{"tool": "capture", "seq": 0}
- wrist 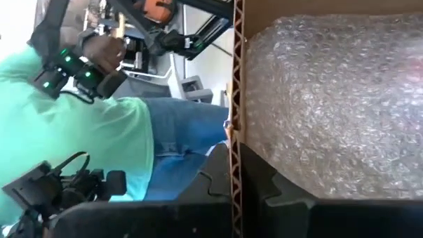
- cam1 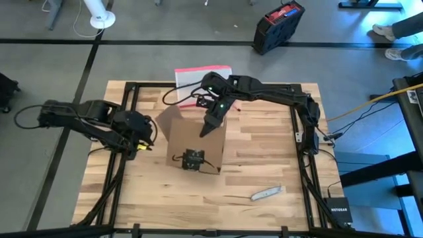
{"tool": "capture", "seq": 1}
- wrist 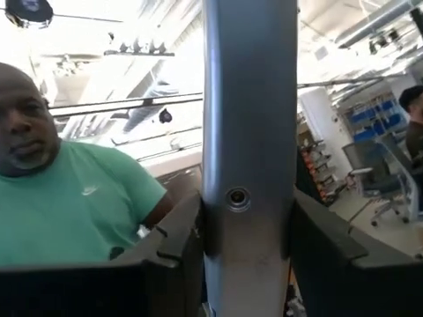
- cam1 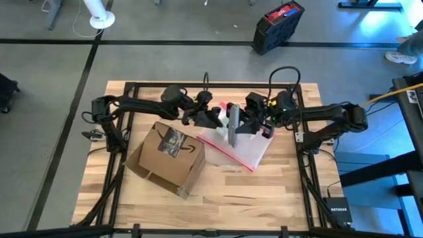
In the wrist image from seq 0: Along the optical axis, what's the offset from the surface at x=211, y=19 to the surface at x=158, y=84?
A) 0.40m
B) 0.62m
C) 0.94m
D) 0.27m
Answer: B
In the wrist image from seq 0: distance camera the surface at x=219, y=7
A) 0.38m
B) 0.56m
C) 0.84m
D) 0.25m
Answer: B
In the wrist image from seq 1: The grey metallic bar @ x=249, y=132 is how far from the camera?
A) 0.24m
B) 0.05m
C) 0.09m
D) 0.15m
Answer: C
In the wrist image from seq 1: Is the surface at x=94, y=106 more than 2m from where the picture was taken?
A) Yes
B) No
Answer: A
